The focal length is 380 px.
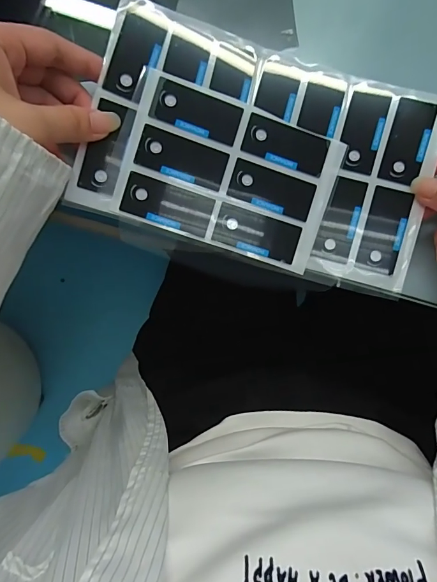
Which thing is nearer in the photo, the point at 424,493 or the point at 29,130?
the point at 29,130

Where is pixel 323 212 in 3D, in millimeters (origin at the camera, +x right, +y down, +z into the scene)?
(75, -56, 267)

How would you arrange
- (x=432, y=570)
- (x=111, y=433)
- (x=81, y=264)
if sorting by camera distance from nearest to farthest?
(x=432, y=570) < (x=111, y=433) < (x=81, y=264)

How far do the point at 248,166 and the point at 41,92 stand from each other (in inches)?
5.51

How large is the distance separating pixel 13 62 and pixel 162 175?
98 mm

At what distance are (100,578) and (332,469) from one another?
0.531ft

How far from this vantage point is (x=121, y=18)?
0.820ft

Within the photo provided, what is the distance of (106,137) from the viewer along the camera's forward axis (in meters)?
0.249

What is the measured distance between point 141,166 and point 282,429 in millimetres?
241

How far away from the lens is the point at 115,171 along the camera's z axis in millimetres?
255

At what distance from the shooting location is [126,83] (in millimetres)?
252

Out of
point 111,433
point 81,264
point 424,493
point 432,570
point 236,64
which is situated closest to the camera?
point 432,570

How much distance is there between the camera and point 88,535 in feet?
0.794

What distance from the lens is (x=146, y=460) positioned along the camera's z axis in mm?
273

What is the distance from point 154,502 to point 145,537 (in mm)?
26

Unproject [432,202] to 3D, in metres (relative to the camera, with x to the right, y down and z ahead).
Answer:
(0.144, -0.059, 0.249)

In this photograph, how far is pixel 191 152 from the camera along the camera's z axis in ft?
0.848

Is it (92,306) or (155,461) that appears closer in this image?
(155,461)

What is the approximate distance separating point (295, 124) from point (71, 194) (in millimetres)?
161

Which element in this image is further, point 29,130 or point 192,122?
point 192,122

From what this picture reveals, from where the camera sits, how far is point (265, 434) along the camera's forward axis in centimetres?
32.4

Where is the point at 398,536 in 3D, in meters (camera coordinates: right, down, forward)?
(0.101, 0.138, 0.208)

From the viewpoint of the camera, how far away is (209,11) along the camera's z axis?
267mm
